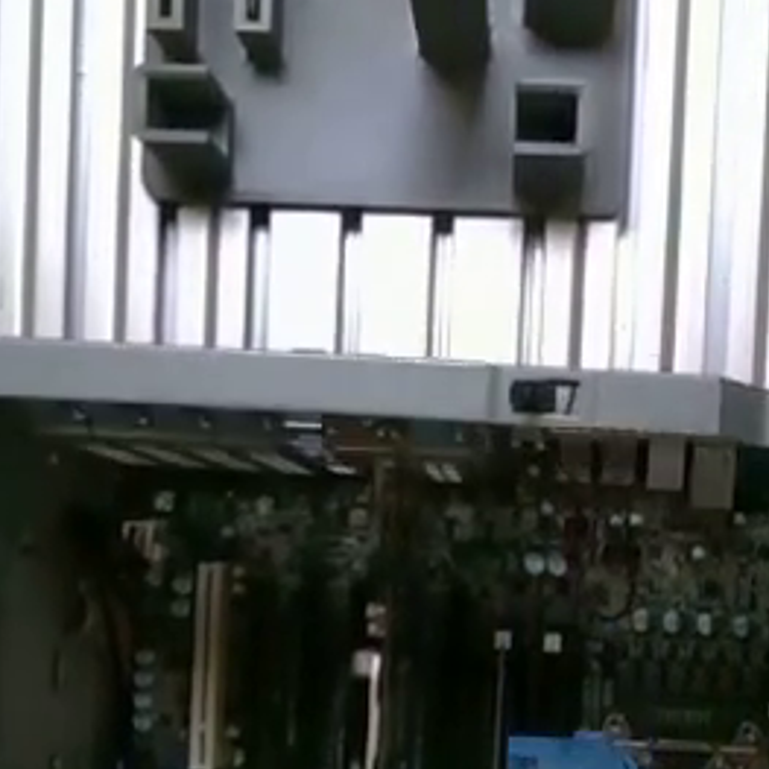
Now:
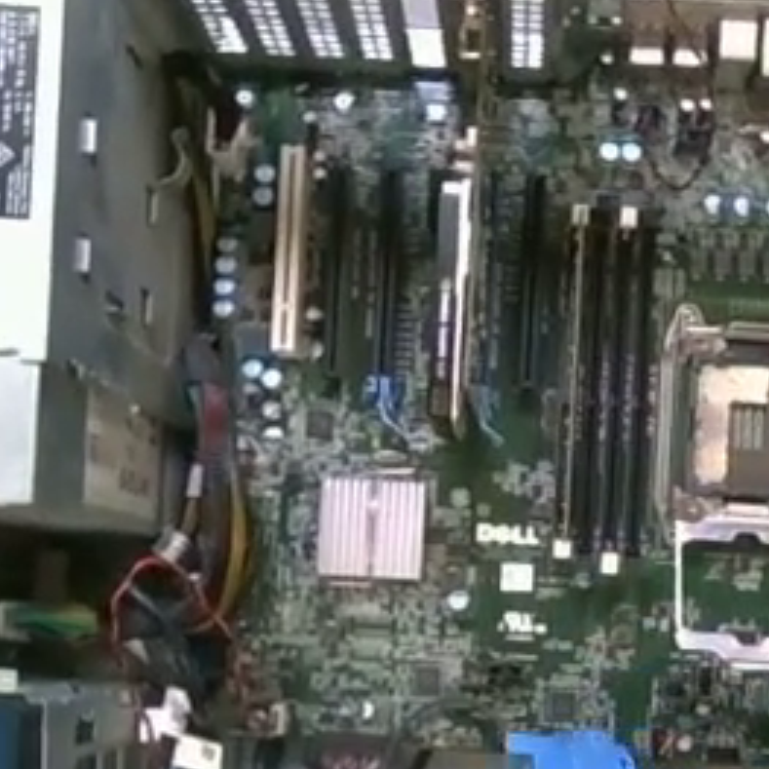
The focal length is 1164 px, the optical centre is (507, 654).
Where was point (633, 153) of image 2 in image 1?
[558, 568]
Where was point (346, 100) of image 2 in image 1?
[266, 504]
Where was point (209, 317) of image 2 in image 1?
[128, 730]
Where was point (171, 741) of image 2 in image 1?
out of view
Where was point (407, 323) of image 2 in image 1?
[330, 729]
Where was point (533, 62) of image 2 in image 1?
[455, 480]
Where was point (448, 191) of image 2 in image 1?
[357, 673]
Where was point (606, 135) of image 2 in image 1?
[532, 543]
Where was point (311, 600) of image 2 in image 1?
out of view
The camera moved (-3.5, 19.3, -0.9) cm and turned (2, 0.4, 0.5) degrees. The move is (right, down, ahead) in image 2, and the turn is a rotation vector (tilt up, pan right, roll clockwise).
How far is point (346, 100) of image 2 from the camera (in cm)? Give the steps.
In image 1: (266, 504)
Lens distortion: small
With the camera's turn undone = (266, 504) rotated by (-2, -0.4, -0.5) degrees = (257, 547)
Parallax in y = 547 - 100 = 447 px
Pixels from centre = 547 - 654 = -107 px
Depth = (focal length * move down - pixels from centre * move ahead) / parallax = (1164 * 19.3 - (-107) * (-0.9)) / 447 = (22465.2 - 96.3) / 447 = 22368.9 / 447 = 50.0 cm
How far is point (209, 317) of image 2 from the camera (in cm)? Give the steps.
In image 1: (128, 730)
Lens distortion: small
With the camera's turn undone = (128, 730) rotated by (-2, -0.4, -0.5) degrees = (119, 774)
Parallax in y = 774 - 317 = 457 px
Pixels from centre = 774 - 654 = 120 px
Depth = (focal length * move down - pixels from centre * move ahead) / parallax = (1164 * 19.3 - 120 * (-0.9)) / 457 = (22465.2 - (-108)) / 457 = 22573.2 / 457 = 49.4 cm
